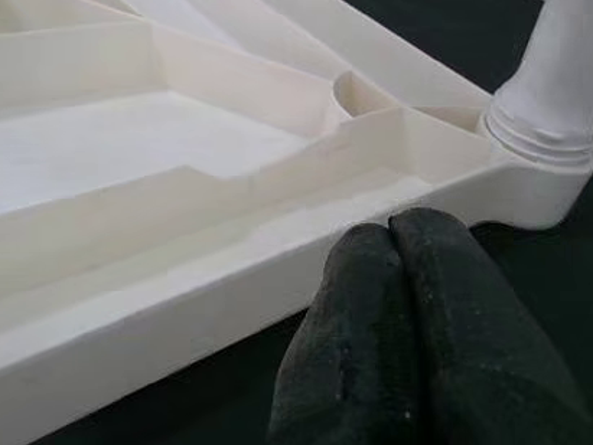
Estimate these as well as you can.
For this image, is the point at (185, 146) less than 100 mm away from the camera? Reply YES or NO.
NO
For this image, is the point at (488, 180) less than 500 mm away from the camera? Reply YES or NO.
YES
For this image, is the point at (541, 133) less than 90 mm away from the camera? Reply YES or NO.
NO
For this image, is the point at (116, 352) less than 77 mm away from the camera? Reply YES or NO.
NO
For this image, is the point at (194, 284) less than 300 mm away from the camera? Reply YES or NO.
YES
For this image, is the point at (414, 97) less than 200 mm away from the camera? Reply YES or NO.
NO
